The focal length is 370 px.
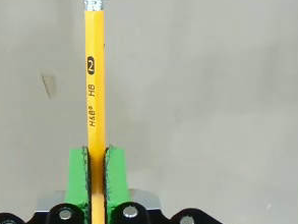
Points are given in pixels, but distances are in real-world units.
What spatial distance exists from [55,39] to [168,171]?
0.100 m

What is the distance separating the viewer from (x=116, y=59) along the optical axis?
7.47 inches

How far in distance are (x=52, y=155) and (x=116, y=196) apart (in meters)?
0.090

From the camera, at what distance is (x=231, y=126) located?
0.218 m

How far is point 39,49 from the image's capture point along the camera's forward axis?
0.587ft

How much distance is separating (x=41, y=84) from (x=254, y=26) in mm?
123

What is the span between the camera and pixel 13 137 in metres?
0.190

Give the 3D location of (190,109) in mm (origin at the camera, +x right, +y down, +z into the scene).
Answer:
(24, -1, 208)

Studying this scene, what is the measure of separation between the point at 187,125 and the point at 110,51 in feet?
0.203

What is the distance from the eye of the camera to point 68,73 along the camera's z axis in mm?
186

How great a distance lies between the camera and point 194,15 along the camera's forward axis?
0.192 m

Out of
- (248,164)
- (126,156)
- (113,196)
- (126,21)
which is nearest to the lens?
(113,196)

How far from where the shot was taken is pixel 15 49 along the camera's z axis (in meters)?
0.176

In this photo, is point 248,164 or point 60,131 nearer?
point 60,131

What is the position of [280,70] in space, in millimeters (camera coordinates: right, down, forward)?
(81, -23, 215)

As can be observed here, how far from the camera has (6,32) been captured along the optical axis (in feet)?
0.565

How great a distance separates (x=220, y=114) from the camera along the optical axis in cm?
21.4

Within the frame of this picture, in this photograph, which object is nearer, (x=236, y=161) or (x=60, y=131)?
(x=60, y=131)

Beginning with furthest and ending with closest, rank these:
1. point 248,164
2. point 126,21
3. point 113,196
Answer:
point 248,164
point 126,21
point 113,196

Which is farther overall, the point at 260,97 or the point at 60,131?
the point at 260,97

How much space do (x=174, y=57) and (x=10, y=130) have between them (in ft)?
0.316

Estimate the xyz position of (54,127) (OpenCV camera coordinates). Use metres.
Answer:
(-0.050, 0.009, 0.193)
